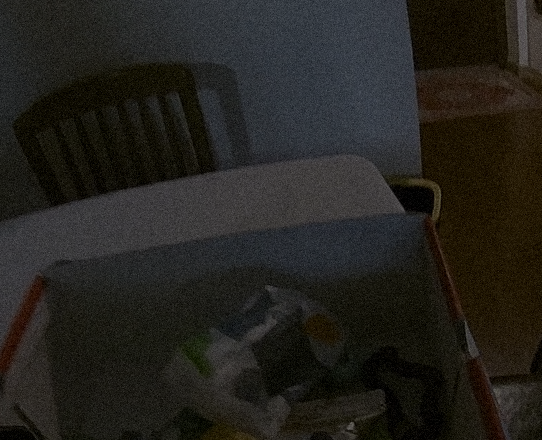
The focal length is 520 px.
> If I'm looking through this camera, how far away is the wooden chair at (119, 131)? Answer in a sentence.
The depth is 1.24 m.
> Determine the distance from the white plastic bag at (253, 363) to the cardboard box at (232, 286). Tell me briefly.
Looks like 0.08 m.
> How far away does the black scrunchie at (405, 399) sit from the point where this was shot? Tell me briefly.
Roughly 0.32 m from the viewpoint.
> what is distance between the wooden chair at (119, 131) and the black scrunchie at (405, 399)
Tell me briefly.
1.08 m
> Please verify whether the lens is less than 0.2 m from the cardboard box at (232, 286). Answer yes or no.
No.
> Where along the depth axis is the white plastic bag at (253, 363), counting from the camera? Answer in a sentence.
It's roughly 0.30 m from the lens.
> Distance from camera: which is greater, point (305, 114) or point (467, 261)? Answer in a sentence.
I think point (467, 261).
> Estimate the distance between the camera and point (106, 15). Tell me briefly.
About 1.16 m.
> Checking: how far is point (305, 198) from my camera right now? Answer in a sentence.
I'd estimate 0.57 m.
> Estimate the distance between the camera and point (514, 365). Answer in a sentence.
That's 1.21 m.
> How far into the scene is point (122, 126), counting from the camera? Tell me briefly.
About 1.23 m from the camera.
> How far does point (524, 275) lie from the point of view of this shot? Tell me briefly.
Depth: 1.47 m.
